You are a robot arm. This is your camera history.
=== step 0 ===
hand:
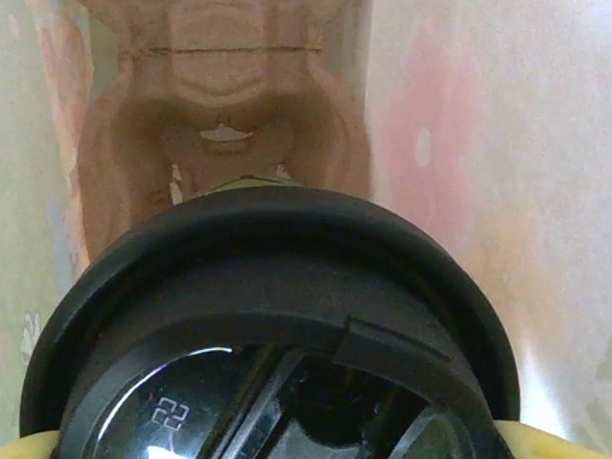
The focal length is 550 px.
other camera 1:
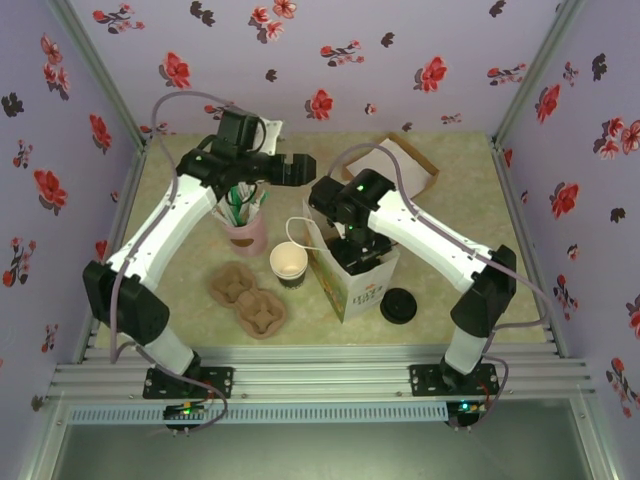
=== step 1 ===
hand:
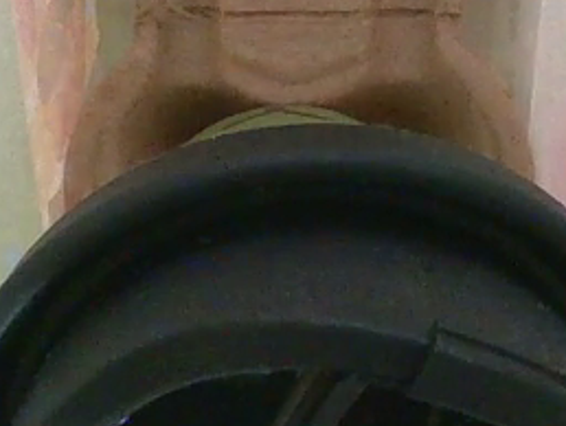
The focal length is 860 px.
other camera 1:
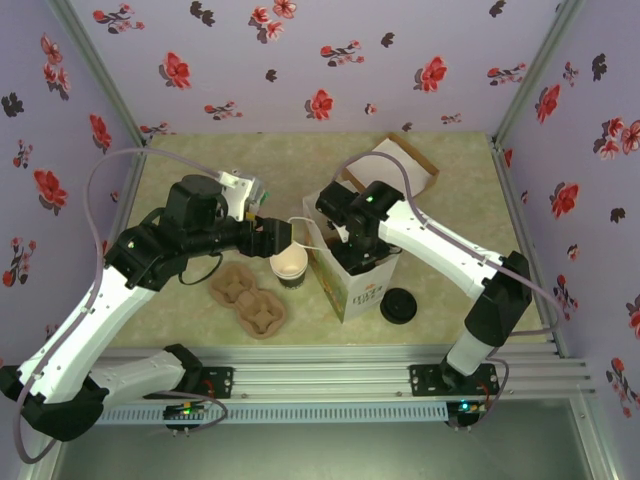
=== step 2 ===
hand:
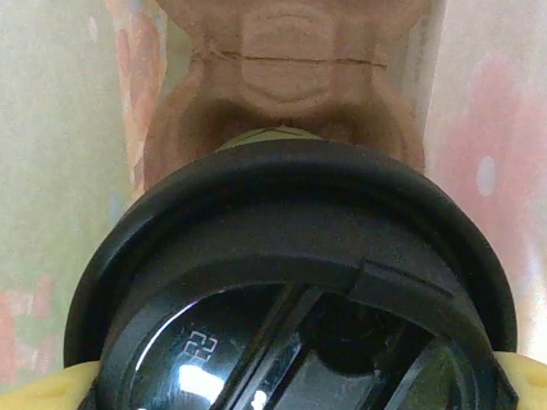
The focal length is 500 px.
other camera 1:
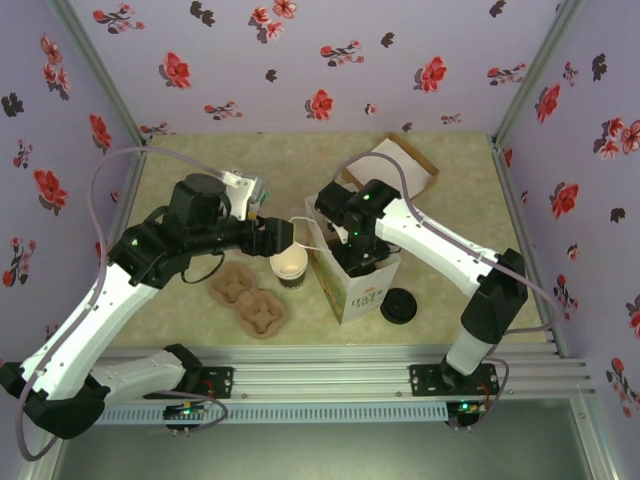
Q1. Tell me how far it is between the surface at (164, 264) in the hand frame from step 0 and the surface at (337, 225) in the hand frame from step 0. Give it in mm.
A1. From the surface at (164, 264) in the hand frame from step 0 to the surface at (337, 225) in the hand frame from step 0 it is 28 mm.

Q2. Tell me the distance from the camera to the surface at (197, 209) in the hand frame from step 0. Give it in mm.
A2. The scene depth at the surface at (197, 209) in the hand frame from step 0 is 86 mm.

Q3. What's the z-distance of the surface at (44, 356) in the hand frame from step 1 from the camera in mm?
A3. From the look of it, the surface at (44, 356) in the hand frame from step 1 is 92 mm from the camera.

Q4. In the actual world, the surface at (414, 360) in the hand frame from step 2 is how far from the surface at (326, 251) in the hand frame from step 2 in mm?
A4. A string stretched from the surface at (414, 360) in the hand frame from step 2 to the surface at (326, 251) in the hand frame from step 2 would measure 25 mm.

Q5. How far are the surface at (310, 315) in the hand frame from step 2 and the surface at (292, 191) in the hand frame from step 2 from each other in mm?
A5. The distance from the surface at (310, 315) in the hand frame from step 2 to the surface at (292, 191) in the hand frame from step 2 is 22 mm.

